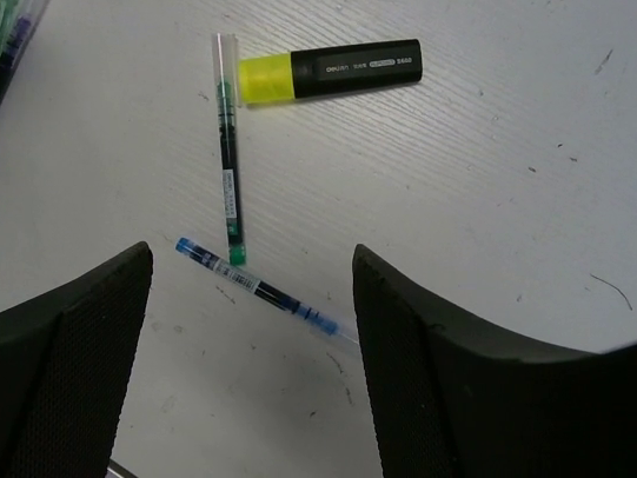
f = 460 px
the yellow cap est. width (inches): 1.2
